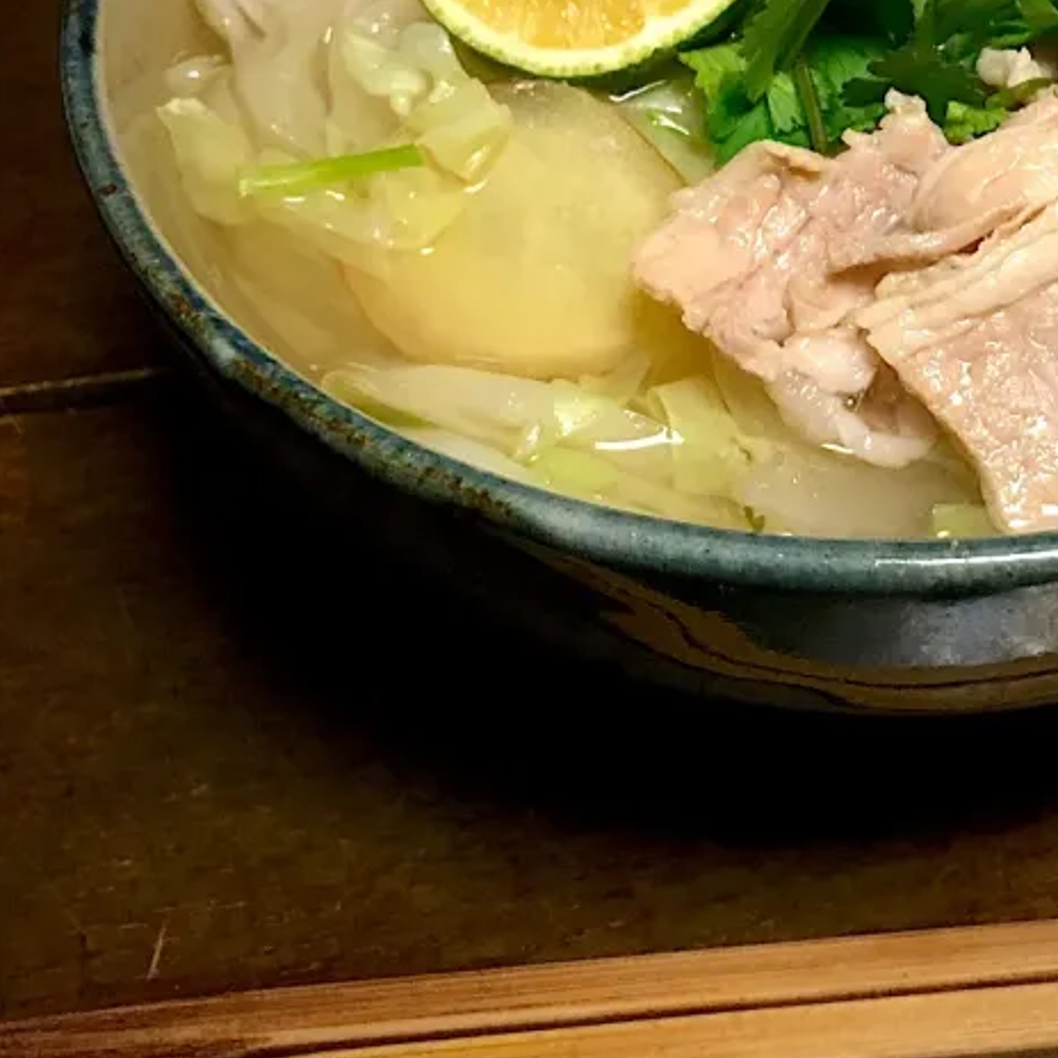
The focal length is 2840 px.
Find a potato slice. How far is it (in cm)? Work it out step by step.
Location: (536, 249)
Edge pixels: (436, 361), (639, 135)
Size in the image = √((639 − 436)² + (361 − 135)²) = 304 px
Real size ≈ 3.3 cm
Distance from the camera = focal length × real size ÷ size in the image = 2840 × 3.3 ÷ 304 = 30.8 cm
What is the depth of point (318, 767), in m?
0.300
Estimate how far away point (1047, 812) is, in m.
0.299
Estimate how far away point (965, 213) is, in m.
0.292
